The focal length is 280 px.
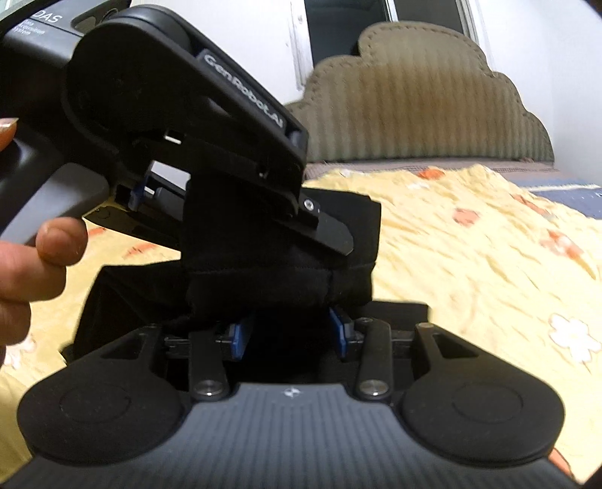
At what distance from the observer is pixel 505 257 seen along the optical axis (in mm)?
292

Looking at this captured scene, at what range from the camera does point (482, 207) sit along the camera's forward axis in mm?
471

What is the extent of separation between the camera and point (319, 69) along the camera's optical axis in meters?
1.21

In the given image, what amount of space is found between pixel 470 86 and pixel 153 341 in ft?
5.91

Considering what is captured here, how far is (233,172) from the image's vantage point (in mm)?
106

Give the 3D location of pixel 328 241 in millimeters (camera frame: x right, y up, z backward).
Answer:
(17, 0, -136)

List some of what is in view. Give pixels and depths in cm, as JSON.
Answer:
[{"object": "pants", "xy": [278, 278], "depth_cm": 13.5}, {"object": "padded olive headboard", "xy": [421, 97], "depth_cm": 123.8}]

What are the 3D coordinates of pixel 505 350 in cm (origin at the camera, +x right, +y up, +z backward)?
(17.7, -9.0, -17.0)

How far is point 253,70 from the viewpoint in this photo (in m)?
1.25

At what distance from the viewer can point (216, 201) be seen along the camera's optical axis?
11.4 centimetres

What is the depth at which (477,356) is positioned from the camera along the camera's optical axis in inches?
2.46

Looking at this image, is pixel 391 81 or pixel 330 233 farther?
pixel 391 81

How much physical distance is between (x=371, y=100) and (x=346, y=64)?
23.0cm

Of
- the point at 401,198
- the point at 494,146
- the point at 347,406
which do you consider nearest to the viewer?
the point at 347,406

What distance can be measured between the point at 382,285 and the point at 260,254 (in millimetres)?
202

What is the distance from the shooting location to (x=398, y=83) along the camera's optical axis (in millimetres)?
1214

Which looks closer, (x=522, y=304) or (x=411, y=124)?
(x=522, y=304)

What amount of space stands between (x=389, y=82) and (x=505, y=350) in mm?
1422
